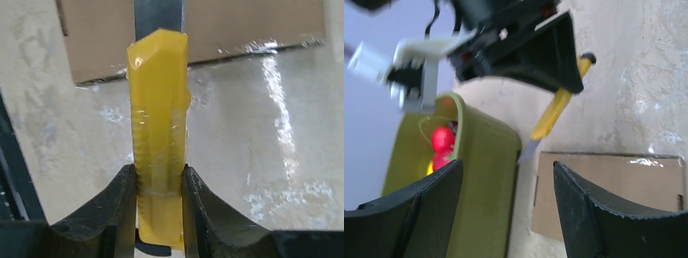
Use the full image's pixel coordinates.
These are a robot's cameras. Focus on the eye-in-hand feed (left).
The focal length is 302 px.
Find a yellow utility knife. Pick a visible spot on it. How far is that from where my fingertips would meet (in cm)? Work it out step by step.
Where the fingertips would meet: pixel (159, 172), depth ~ 14.9 cm
Yellow utility knife: pixel (158, 124), depth ~ 12.3 cm
Ahead = object depth - fingertip depth = 12.3 - 14.9 = -2.6 cm
Right of the fingertips ~ 0.0 cm
Down from the fingertips ~ -2.3 cm
Total distance = sqrt(ahead**2 + right**2 + down**2) = sqrt((-2.6)**2 + 0.0**2 + (-2.3)**2) = 3.5 cm
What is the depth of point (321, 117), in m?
0.25
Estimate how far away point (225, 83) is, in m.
0.26
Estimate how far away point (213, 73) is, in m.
0.26
